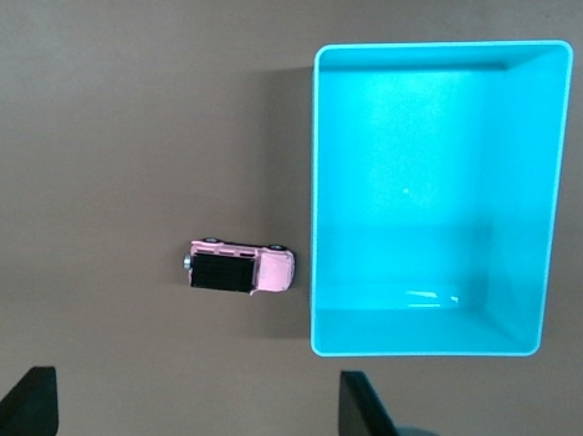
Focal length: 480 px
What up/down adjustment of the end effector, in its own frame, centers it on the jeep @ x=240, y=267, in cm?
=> 5.8 cm down
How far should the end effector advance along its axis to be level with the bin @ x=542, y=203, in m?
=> around 0.311 m
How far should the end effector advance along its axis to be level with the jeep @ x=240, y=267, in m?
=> around 0.386 m
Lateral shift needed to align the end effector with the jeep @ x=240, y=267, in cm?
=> 2.2 cm to the right
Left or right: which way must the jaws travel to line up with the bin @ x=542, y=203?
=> right
